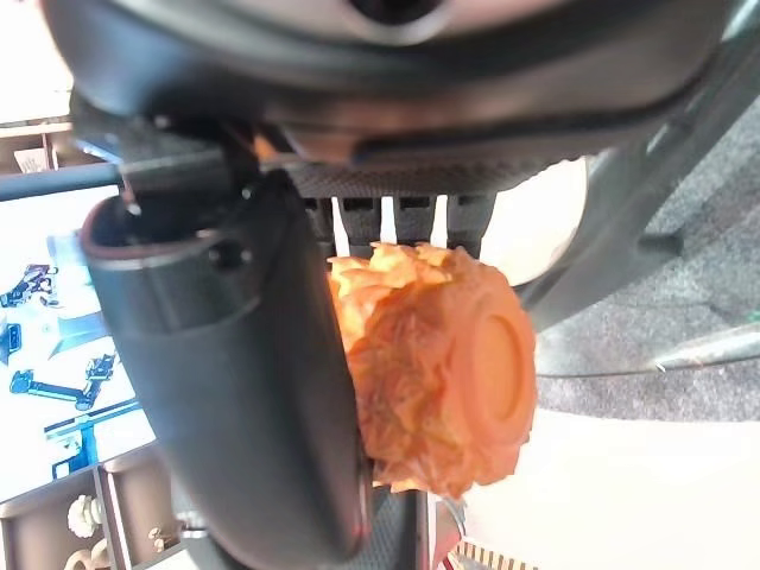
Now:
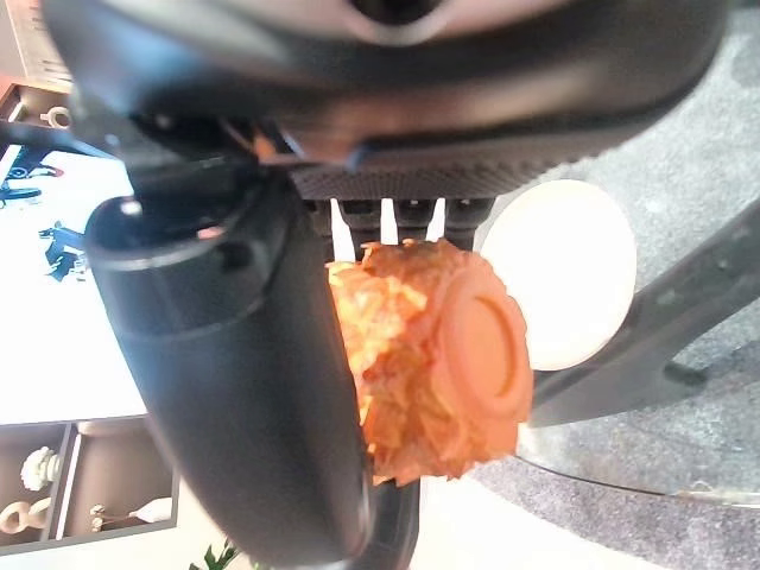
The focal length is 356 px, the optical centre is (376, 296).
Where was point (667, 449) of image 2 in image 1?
[659, 316]
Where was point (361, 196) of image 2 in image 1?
on the gripper
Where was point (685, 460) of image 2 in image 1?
[678, 321]
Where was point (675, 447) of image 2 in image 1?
[665, 312]
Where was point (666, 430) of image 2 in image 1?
[654, 299]
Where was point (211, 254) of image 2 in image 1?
on the gripper
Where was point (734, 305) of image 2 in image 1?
[694, 161]
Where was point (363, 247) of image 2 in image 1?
moved
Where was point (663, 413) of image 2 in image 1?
[647, 284]
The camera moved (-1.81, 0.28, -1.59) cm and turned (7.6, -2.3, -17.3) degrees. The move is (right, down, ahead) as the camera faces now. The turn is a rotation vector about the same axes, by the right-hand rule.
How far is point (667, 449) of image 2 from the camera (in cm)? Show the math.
Match in image 1: (659, 316)
Lens distortion: small
Corrected for the turn = (659, 316) rotated by (-7.6, 2.3, 17.3) degrees = (665, 457)
Shift in y = 457 - 449 = 8 px, too small to triangulate
Estimated depth: about 29.6 cm
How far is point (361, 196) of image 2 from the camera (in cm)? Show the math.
Match in image 1: it moves with the camera, so can't triangulate
Estimated depth: about 8.1 cm
